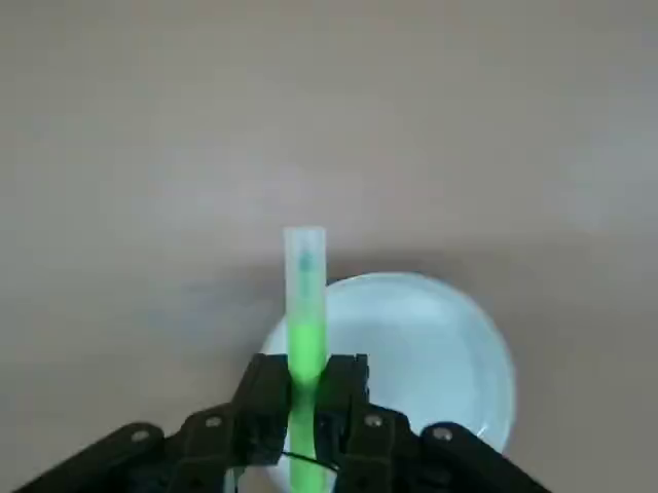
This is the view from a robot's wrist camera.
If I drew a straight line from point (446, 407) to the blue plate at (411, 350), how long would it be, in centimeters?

5.1 cm

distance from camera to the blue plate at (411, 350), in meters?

0.295 m

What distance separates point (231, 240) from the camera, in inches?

11.6 in

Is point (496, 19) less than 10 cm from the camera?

No

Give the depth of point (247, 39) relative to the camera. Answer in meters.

0.291 m

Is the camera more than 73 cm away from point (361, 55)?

No

